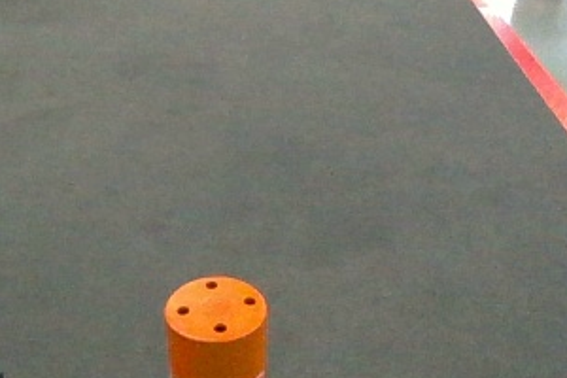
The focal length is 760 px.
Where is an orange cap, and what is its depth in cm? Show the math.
Position in the image: (216, 375)
Endpoints: (171, 374), (267, 374)
Size in the image = 267 - 171 = 96 px
Real size ≈ 4.2 cm
Depth = focal length · real size / size in the image = 760 · 4.2 / 96 = 33.2 cm
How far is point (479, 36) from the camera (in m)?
0.95
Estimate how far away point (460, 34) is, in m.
0.96
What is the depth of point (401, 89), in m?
0.79
